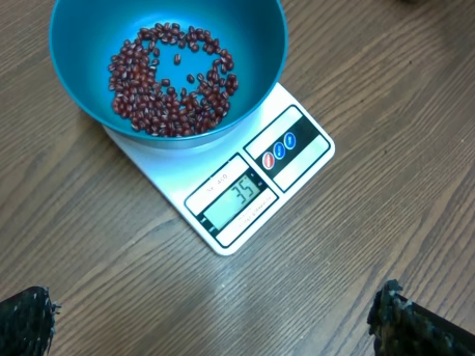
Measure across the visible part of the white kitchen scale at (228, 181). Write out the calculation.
True size ~ 15.2 cm
Edges: (165, 195), (283, 87)
Size in pixels = sqrt((283 - 165)**2 + (195 - 87)**2) = 160 px
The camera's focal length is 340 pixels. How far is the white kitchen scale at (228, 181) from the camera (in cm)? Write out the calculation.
Distance = focal length * true size / size in pixels = 340 * 15.2 / 160 = 32.3 cm
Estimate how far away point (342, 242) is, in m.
0.311
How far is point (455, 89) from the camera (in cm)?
36.0
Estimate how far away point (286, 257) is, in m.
0.304
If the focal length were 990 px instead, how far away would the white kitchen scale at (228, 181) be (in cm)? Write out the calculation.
Distance = focal length * true size / size in pixels = 990 * 15.2 / 160 = 94.0 cm
